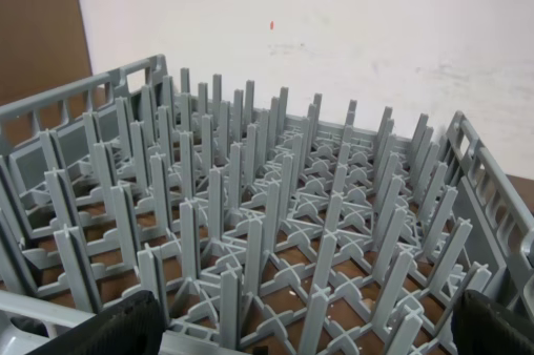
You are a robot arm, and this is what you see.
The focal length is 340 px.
Prompt: Forward gap along the gripper's axis between gripper tips and the grey dish rack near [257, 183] (millimetres)? A rough figure will do.
Response: 310 millimetres

Prompt: Left or right of the gripper: the grey dish rack?
Response: left

